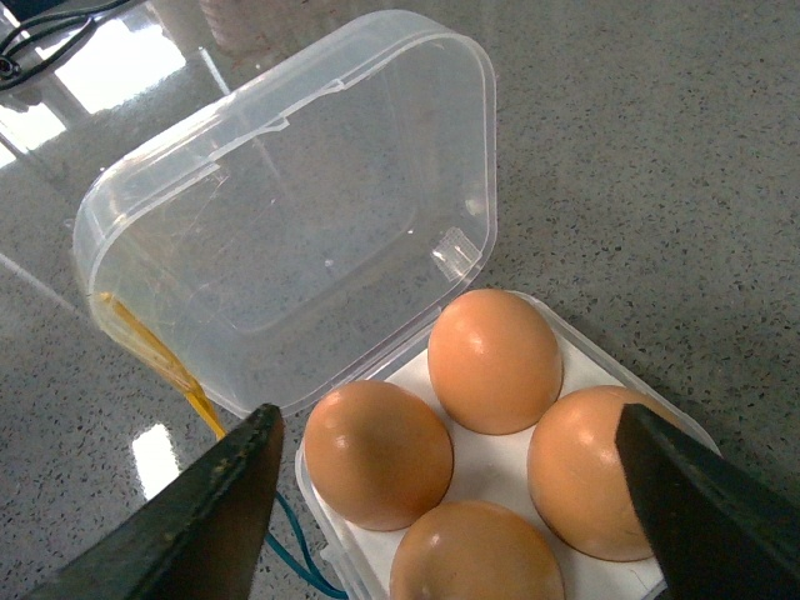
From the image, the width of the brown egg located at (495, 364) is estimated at 3.8 centimeters.
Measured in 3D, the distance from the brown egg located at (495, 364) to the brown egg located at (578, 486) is 3.7 centimeters.
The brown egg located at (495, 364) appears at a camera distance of 13.4 centimeters.
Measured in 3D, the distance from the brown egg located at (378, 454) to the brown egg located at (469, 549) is 3.2 centimeters.
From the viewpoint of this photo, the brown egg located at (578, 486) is 11.3 centimeters away.
